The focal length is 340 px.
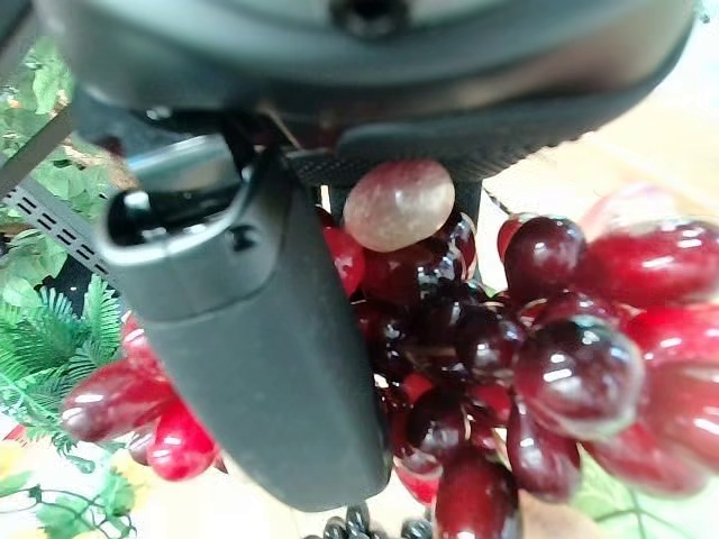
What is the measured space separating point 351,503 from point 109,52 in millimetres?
97

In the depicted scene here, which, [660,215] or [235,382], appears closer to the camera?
[235,382]

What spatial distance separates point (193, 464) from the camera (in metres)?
0.092

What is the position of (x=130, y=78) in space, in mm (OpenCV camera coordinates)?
(-30, -26, 44)

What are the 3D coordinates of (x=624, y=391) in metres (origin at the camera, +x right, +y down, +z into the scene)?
(0.049, 0.021, 0.063)

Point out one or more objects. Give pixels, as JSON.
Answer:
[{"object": "red grapes", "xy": [506, 358]}]

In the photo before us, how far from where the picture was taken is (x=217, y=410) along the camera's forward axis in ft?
0.207

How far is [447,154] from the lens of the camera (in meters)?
0.066

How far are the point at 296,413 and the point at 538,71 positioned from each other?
67mm

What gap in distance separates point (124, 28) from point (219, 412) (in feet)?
0.194

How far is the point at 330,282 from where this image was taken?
6.6 cm

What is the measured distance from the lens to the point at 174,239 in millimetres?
49

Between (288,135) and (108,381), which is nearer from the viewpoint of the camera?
(288,135)

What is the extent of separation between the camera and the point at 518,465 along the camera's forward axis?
0.275 feet

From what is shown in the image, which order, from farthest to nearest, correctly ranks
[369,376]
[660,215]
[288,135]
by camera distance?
[660,215] → [369,376] → [288,135]

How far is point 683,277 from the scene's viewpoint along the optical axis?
0.251ft

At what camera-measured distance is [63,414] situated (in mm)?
89

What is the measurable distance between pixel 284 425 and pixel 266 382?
0.039ft
